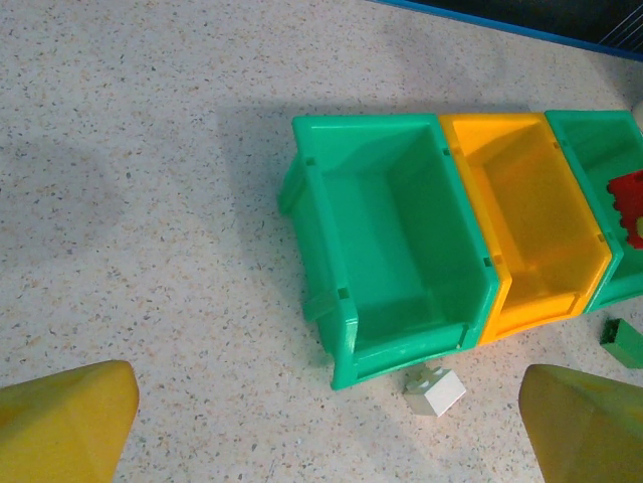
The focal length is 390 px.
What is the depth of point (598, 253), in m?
0.314
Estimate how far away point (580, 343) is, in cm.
37.4
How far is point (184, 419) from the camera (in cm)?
25.4
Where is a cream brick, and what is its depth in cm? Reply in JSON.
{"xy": [434, 390], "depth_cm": 27.9}
